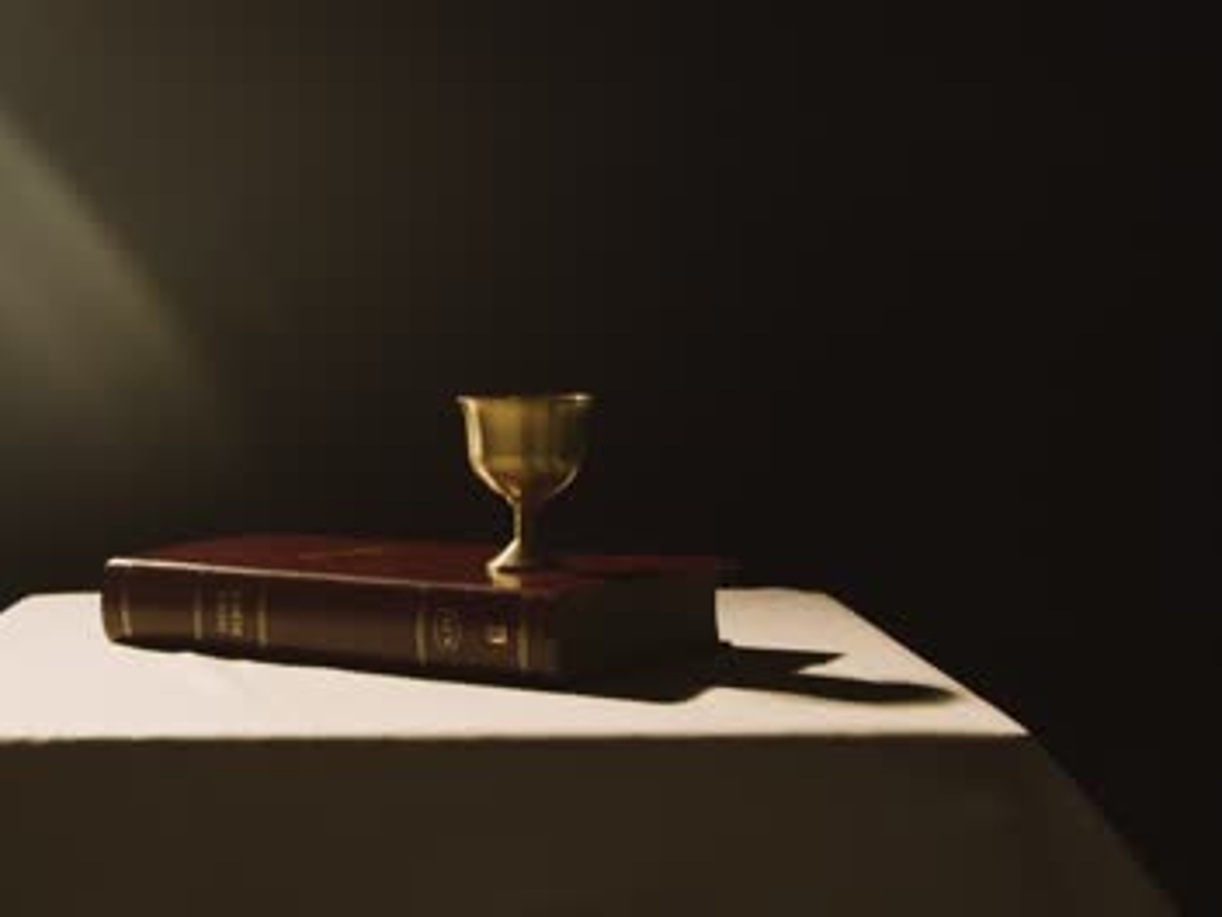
> Am I right that the book spine is wider than 0.8 inches? Yes or no?
yes
> Give your best guess for how wide the chalice bowl is. I need it in inches.
2.0
> How long is the chalice bowl in inches?
3.1
> How long is the book spine in reality in inches?
8.2
> Measure the straight-line distance from the chalice bowl at (525, 460) to the red leather book at (407, 606). I need it in inches.
3.8
